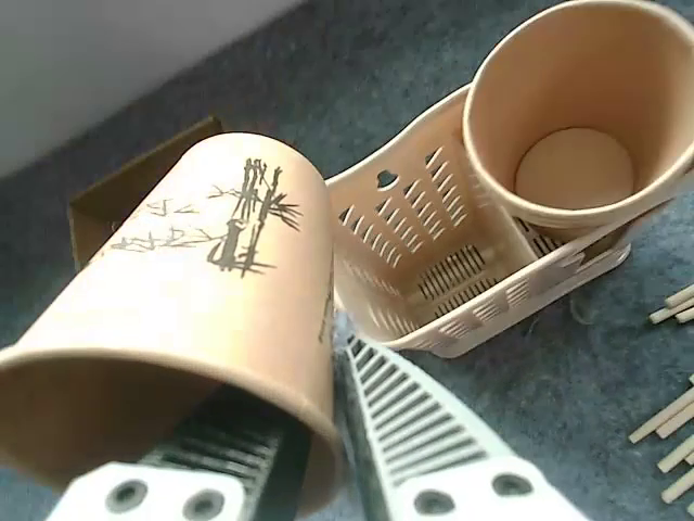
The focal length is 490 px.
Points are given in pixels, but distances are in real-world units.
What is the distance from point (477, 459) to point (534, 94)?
0.577ft

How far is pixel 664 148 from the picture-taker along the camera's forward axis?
7.41 inches

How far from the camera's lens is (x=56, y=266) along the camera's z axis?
1.518 feet

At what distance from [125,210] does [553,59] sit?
0.370m

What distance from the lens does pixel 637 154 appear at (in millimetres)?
215

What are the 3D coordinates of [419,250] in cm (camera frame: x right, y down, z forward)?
(4.6, -0.7, 30.7)

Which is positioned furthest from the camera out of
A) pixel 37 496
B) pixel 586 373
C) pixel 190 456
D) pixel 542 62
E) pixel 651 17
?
pixel 37 496

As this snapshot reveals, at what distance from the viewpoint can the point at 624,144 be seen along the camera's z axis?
0.222 metres

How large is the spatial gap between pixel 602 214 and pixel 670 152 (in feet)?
0.162

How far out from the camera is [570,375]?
0.298 meters

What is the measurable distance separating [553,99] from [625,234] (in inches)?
2.87

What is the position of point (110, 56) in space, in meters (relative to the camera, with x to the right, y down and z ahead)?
(-0.208, -0.180, 0.433)

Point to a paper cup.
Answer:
(183, 316)

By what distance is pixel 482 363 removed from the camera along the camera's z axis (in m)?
0.316

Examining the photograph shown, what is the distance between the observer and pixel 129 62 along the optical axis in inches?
17.52

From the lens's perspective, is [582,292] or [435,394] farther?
[582,292]

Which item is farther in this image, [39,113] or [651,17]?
[39,113]

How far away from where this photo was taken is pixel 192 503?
2.88 inches
